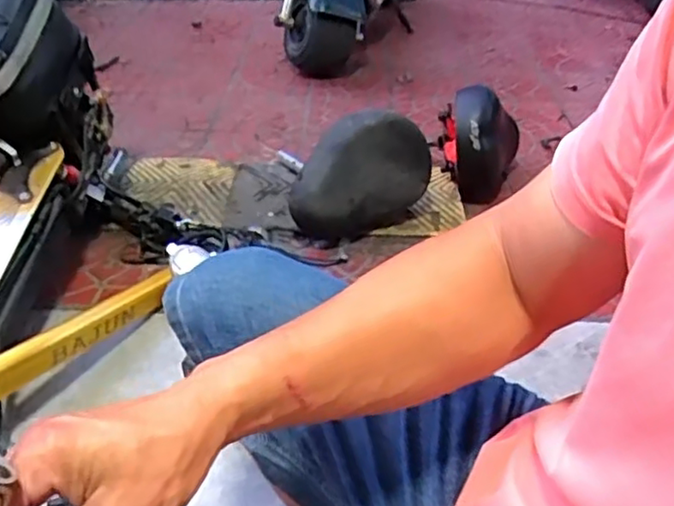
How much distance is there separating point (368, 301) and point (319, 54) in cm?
171.6

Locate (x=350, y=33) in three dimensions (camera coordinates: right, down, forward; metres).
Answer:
(0.043, -0.689, 2.038)

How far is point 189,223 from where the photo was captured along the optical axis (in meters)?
1.243

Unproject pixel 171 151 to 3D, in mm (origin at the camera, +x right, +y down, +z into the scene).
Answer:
(-416, -257, 1647)

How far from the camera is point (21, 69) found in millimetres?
1038

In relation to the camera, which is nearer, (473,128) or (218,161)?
(473,128)

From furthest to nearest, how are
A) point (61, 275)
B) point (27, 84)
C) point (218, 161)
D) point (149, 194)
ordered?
point (218, 161) → point (149, 194) → point (61, 275) → point (27, 84)

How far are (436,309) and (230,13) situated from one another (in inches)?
94.73

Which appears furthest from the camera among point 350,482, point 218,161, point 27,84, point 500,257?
point 218,161

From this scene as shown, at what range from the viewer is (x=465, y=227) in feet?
1.484

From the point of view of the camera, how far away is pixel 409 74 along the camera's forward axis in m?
2.044

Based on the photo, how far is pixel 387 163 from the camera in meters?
1.235

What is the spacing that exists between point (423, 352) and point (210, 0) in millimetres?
2496

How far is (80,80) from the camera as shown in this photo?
3.892 ft

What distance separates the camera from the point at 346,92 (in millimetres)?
1955

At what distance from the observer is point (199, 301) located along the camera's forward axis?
0.559 metres

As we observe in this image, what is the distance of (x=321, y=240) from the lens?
51.11 inches

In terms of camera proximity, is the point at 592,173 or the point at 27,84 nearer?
the point at 592,173

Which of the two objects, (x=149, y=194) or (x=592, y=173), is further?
(x=149, y=194)

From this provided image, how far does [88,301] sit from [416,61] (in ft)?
4.635

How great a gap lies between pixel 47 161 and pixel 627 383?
1040 millimetres

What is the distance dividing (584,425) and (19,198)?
977 millimetres

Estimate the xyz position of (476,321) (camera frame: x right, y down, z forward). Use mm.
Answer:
(92, 45, 429)
